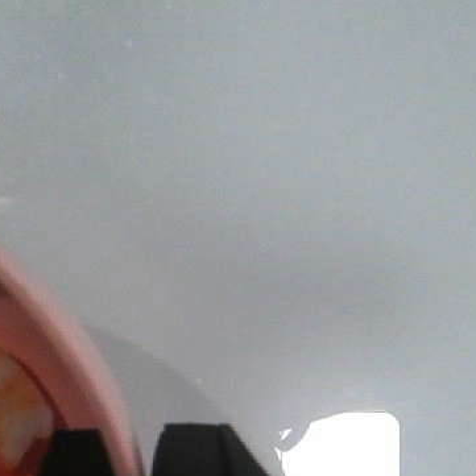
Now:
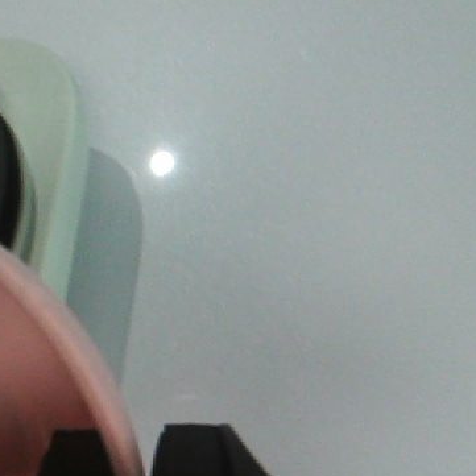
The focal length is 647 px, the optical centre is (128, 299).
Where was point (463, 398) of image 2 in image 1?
[213, 71]
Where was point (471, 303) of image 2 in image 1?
out of view
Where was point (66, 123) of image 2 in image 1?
out of view
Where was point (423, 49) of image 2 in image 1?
out of view
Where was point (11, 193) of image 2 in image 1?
out of view
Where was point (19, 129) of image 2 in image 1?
out of view
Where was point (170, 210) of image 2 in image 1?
out of view
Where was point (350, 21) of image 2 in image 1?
out of view
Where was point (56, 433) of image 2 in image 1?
on the gripper
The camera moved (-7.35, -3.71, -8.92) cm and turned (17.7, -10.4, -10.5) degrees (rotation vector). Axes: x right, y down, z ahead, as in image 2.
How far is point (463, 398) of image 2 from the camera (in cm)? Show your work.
Match in image 1: (213, 71)
Lens distortion: small
With the camera's turn undone = (213, 71) rotated by (-17.7, 10.4, 10.5) degrees = (351, 303)
Disparity in x = 351 − 463 = -112 px
Pixels from centre = 351 − 128 = 223 px
Depth = (focal length × move right − pixels from centre × move ahead) / disparity = (647 × (-7.35) − 223 × (-8.92)) / (-112) = (-4755.45 − (-1989.16)) / (-112) = -2766.29 / (-112) = 24.7 cm
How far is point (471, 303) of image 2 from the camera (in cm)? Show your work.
Match in image 1: out of view, so can't triangulate
Depth by eye ≈ 26.4 cm
